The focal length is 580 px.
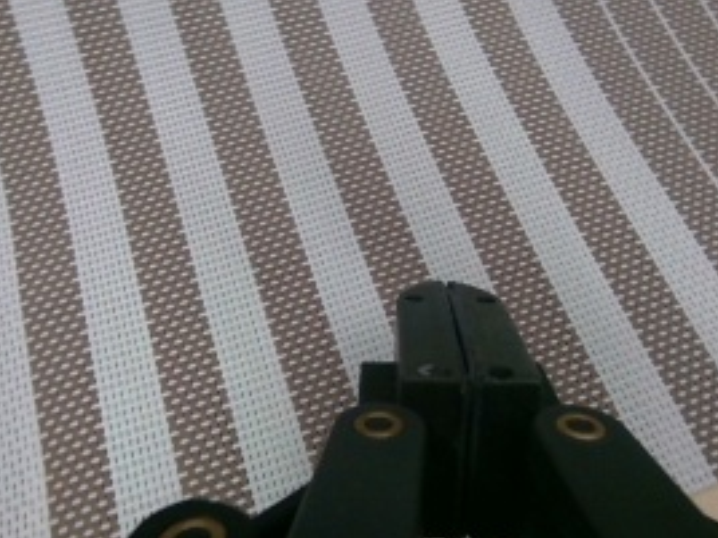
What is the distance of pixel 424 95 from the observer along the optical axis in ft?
0.498

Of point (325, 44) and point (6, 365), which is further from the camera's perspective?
point (325, 44)

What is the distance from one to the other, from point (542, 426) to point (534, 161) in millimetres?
92

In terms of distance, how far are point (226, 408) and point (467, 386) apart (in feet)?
0.213

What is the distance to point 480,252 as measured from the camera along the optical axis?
0.135 meters

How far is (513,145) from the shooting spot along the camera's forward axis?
14.6 centimetres

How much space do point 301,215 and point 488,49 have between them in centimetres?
7.1

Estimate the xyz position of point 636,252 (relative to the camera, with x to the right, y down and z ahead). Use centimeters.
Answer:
(6.5, -0.4, 13.4)

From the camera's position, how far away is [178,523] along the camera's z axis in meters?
0.058

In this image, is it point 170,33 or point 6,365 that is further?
point 170,33

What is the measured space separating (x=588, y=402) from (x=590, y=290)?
2.6 cm

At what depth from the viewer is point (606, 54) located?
0.156m

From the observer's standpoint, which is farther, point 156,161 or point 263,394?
point 156,161

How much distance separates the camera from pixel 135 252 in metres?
0.135

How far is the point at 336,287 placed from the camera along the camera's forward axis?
5.16 inches

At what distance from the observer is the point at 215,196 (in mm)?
140

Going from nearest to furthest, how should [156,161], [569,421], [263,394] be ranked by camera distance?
[569,421], [263,394], [156,161]

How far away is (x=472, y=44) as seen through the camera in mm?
158

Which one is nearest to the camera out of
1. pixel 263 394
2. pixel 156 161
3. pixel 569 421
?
pixel 569 421

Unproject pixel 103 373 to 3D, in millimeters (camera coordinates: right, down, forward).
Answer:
(-53, 22, 124)

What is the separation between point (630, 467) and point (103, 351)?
0.106 m

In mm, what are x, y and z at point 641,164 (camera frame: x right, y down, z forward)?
(71, -26, 143)

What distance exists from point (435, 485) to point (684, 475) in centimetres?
7.1
